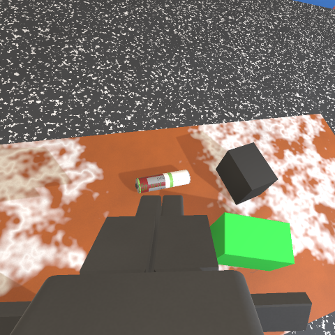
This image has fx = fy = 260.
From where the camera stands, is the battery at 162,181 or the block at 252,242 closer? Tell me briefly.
Should be the block.
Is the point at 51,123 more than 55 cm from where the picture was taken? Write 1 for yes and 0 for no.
0
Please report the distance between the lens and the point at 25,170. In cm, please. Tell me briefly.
Looks like 23.6 cm.
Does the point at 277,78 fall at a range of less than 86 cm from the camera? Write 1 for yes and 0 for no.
1
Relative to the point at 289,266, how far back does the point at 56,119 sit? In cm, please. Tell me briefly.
Estimated 3.8 cm.
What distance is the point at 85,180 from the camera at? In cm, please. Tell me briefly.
24.0 cm, roughly.
